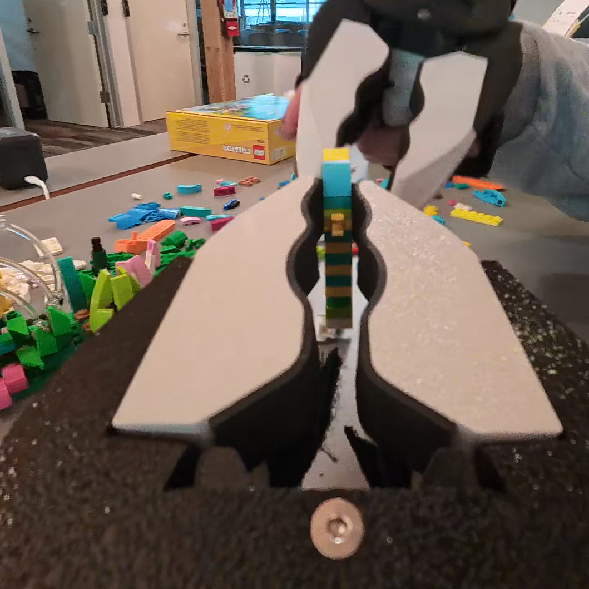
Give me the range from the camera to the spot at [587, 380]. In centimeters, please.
It's roughly 7.0 cm from the lens.
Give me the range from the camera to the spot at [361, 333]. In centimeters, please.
It's roughly 8.1 cm from the lens.
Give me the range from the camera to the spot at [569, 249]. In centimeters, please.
It's roughly 36.7 cm from the lens.
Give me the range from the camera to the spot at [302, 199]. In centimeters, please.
It's roughly 11.2 cm from the lens.
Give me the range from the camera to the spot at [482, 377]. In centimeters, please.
It's roughly 7.1 cm from the lens.
